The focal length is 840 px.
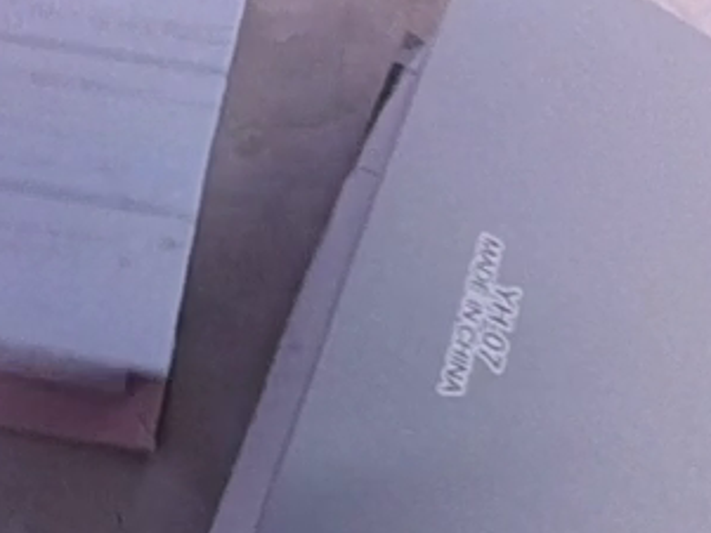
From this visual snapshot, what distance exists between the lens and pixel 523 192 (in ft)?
0.407

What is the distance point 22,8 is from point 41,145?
2.7 cm

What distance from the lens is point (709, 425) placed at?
0.118 metres

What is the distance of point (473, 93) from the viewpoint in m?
0.130

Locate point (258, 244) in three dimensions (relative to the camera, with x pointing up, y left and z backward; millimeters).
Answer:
(4, 18, -159)

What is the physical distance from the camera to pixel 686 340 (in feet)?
0.403

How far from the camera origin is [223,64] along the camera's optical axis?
12.1cm

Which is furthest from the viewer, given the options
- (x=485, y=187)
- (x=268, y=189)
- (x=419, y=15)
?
(x=419, y=15)

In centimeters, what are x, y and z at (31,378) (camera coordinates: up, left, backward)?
(-1.6, 4.7, -11.4)

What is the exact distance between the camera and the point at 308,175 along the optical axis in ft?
0.554

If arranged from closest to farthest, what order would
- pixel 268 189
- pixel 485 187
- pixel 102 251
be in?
pixel 102 251, pixel 485 187, pixel 268 189

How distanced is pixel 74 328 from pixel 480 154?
0.064 meters

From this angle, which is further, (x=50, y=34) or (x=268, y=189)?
(x=268, y=189)

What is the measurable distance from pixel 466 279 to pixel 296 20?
3.84 inches

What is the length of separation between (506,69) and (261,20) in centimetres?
7.1

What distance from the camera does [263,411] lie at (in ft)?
0.410

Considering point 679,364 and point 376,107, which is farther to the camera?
point 376,107

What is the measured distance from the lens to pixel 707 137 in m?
0.145

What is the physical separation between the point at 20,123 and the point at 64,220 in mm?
17

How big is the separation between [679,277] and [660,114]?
33 mm

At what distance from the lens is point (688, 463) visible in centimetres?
11.4

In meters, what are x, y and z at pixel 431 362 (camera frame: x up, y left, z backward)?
(-0.012, -0.010, -0.107)

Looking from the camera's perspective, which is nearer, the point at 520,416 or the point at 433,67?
the point at 520,416
